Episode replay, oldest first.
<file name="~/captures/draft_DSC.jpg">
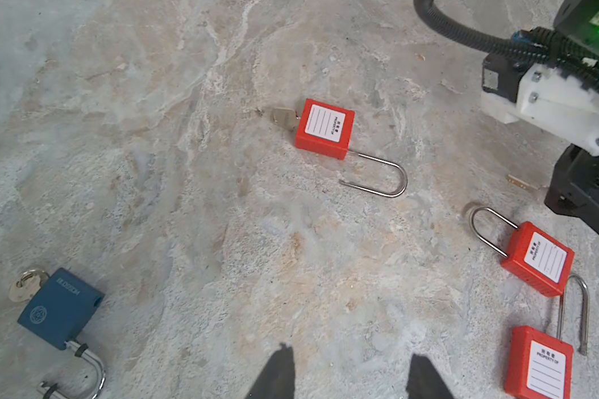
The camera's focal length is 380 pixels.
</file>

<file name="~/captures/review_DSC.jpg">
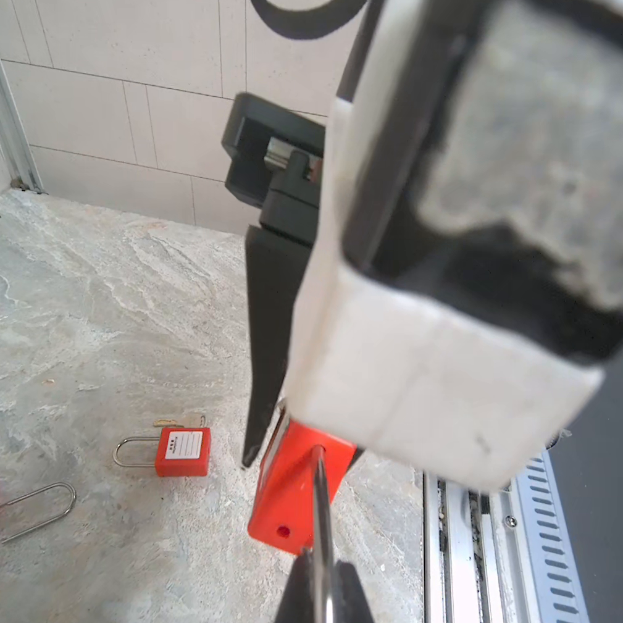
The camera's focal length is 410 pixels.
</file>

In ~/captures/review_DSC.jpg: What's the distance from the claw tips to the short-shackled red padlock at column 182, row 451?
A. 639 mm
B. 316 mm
B
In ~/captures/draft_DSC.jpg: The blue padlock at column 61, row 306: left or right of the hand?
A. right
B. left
B
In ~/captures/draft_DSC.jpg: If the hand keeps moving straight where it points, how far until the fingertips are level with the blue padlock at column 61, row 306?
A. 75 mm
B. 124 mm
B
